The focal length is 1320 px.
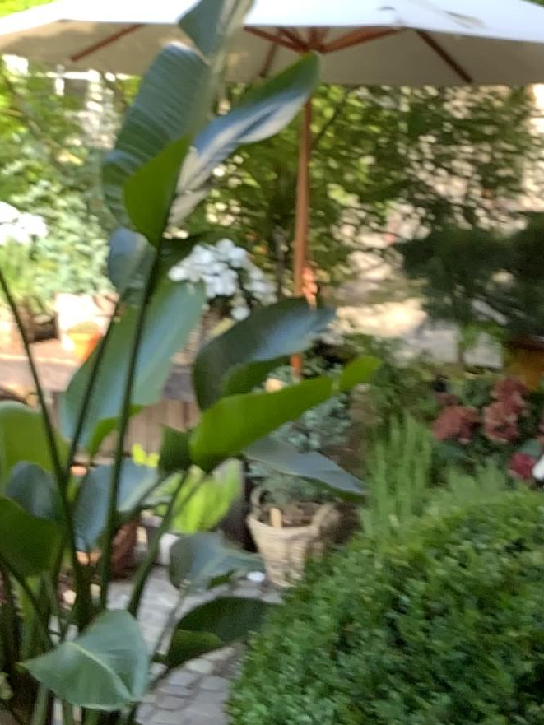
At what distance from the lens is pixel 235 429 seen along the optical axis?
2.13 m

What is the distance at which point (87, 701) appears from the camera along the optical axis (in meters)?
2.23

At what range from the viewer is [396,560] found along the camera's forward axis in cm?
196

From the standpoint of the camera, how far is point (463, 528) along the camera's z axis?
207 cm

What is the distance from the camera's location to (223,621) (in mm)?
2294

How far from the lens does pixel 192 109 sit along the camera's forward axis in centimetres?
239

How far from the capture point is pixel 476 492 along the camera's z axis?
7.30 ft
